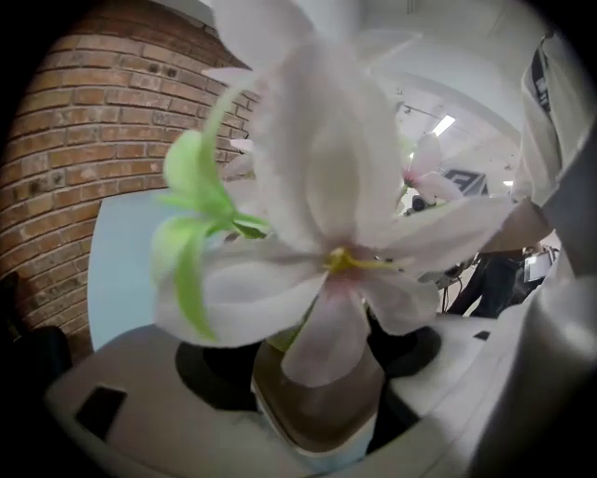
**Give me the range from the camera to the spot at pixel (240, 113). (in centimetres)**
51.3cm or so.

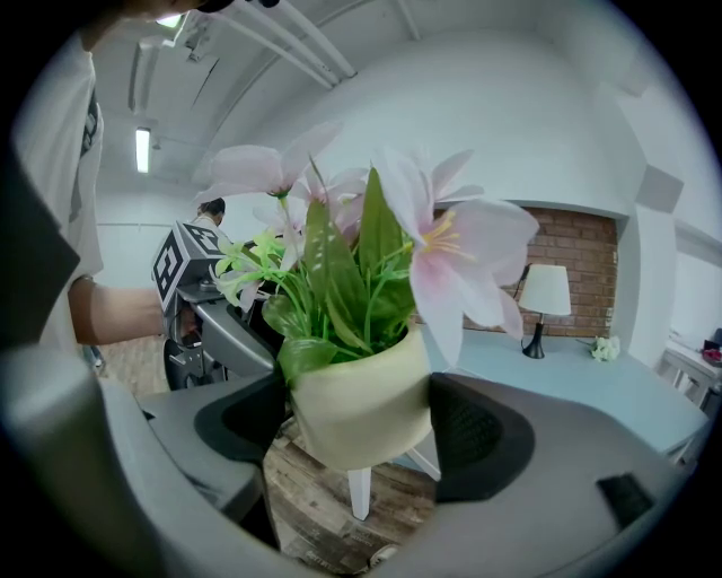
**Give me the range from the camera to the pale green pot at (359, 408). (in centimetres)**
6.1cm or so.

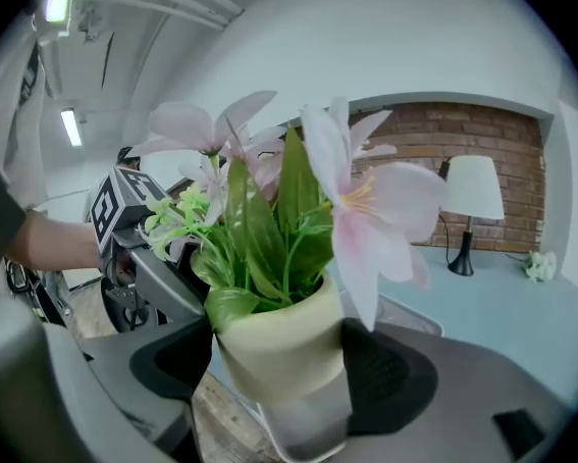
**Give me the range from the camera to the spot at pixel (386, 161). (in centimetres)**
62.7cm or so.

